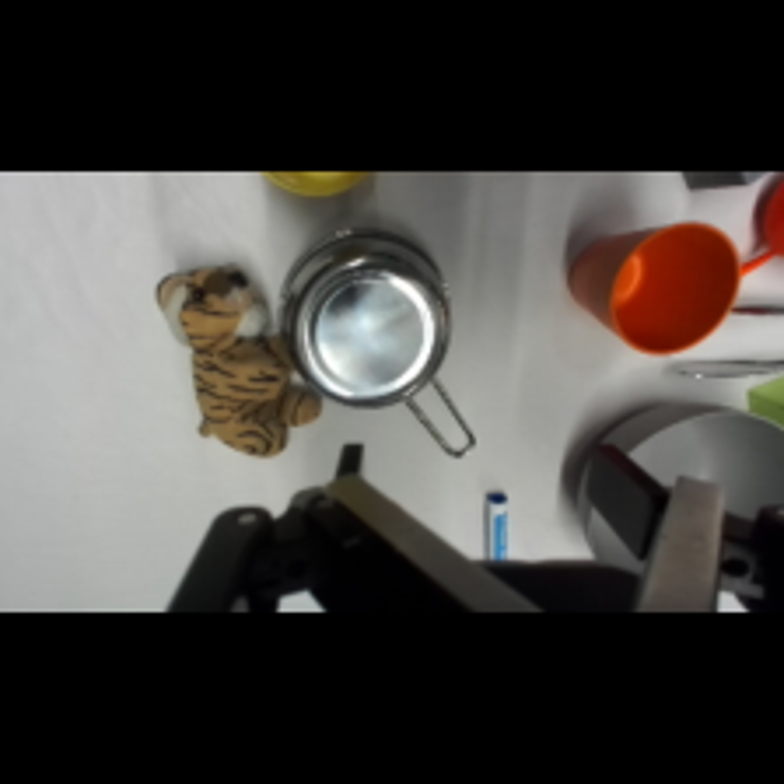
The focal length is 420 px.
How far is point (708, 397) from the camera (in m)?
0.375
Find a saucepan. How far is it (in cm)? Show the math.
Position in the image: (365, 313)
Endpoints: (295, 362), (450, 334)
Size in the image = sqrt((450 - 295)^2 + (362 - 334)^2) = 158 px
Real size ≈ 10.7 cm
Distance = focal length * real size / size in the image = 420 * 10.7 / 158 = 28.4 cm
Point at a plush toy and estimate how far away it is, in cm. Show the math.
Position in the image: (246, 397)
Endpoints: (176, 278), (280, 448)
Size in the image = sqrt((280 - 176)^2 + (448 - 278)^2) = 199 px
Real size ≈ 13.3 cm
Distance = focal length * real size / size in the image = 420 * 13.3 / 199 = 28.1 cm
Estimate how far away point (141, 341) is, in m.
0.330
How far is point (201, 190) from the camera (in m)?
0.295
